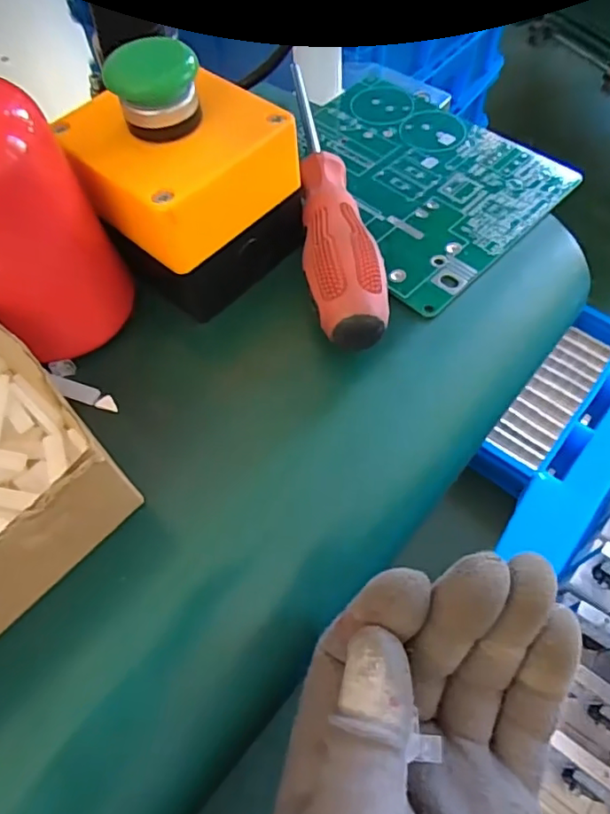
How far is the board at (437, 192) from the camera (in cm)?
29.1
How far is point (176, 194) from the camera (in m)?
0.196
